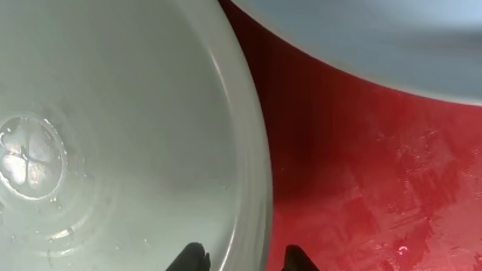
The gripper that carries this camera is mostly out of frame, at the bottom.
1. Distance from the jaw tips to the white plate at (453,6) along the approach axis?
Around 2.3 centimetres.
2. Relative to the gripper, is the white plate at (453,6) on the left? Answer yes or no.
No.
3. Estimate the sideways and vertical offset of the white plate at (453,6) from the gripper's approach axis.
Right 5.1 centimetres, then up 5.9 centimetres.
